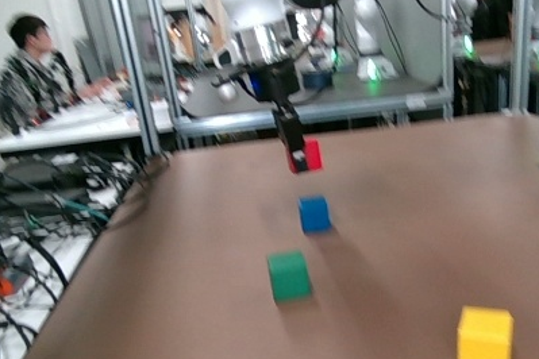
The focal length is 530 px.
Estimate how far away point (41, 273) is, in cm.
85.4
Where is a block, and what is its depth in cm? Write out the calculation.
Position in the image: (288, 269)
Edges: (285, 253), (293, 298)
Size in the image = √((293 - 285)² + (298 - 253)²) = 46 px
Real size ≈ 6.3 cm
Distance from the camera = focal length × real size / size in the image = 530 × 6.3 / 46 = 72.6 cm
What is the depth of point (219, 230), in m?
0.97
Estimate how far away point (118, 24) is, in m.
1.37
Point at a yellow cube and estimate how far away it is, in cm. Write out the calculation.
Position in the image: (484, 327)
Edges: (458, 342), (511, 345)
Size in the image = √((511 - 458)² + (345 - 342)²) = 53 px
Real size ≈ 5.1 cm
Distance from the camera = focal length × real size / size in the image = 530 × 5.1 / 53 = 51.0 cm
